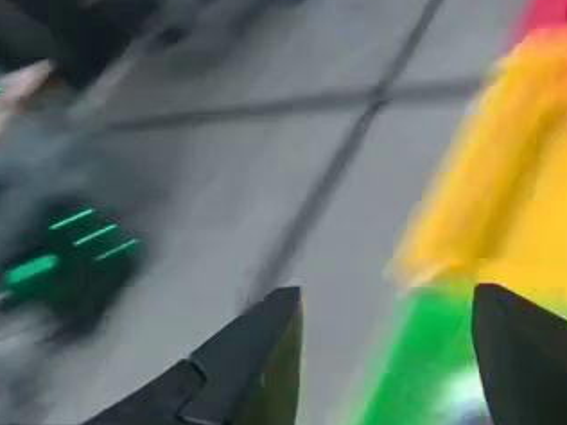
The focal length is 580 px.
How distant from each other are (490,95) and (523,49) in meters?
0.033

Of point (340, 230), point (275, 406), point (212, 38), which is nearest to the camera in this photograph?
point (275, 406)

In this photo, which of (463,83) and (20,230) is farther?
(20,230)

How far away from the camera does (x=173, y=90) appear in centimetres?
405.4

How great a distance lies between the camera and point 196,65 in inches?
159.94

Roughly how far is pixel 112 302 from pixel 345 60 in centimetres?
150.7

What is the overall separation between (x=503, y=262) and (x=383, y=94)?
6.641ft

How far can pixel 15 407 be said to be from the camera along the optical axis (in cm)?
259.5

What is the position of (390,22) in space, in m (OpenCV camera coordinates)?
(0.484, -0.855, 2.579)

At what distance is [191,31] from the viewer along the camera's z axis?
12.651 ft

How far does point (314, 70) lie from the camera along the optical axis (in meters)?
2.802

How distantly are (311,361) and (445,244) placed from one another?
4.563 feet

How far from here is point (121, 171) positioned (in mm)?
3282

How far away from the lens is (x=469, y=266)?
300mm

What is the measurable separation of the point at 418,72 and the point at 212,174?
1143mm

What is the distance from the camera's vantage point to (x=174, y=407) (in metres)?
0.063

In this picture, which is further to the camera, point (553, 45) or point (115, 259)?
point (115, 259)

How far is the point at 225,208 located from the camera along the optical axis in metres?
2.542

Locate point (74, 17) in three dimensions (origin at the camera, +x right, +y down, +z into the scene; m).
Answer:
(-1.315, -1.242, 3.820)

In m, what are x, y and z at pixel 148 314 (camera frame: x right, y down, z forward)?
(-0.542, 0.416, 2.419)

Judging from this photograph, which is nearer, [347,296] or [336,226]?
[347,296]

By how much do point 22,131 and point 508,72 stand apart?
2.753 m

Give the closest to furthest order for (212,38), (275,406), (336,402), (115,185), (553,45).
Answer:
(275,406) < (553,45) < (336,402) < (115,185) < (212,38)
